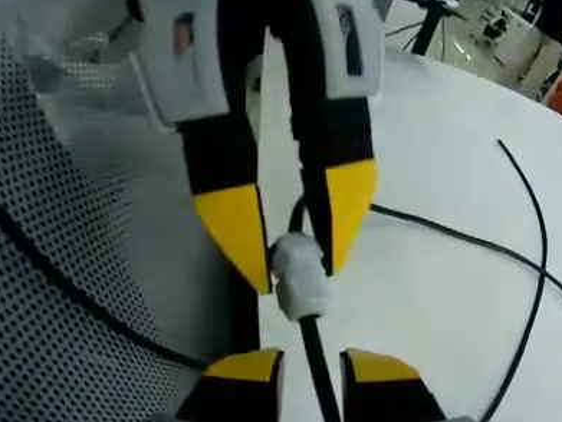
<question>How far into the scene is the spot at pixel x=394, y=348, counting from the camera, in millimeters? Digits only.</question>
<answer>206</answer>
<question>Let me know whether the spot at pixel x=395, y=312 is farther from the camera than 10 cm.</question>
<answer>yes</answer>
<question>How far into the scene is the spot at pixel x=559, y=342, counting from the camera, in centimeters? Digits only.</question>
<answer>20.9</answer>
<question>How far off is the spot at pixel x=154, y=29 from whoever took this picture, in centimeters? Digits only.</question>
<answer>7.3</answer>
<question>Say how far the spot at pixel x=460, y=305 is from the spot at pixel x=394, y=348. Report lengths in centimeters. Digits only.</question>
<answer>8.3</answer>
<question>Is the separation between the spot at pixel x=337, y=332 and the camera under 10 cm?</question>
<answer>no</answer>
